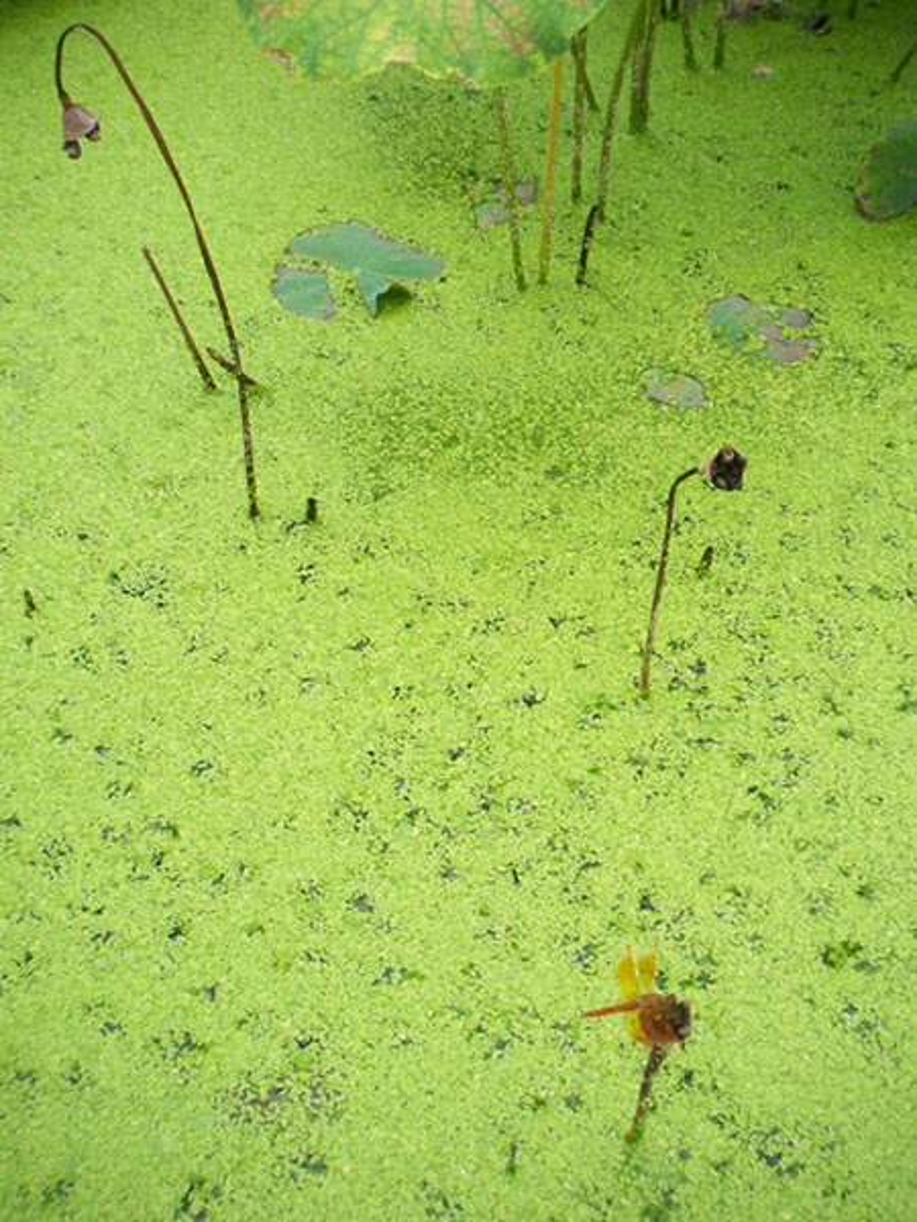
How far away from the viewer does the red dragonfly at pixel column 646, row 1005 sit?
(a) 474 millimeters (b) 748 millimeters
b

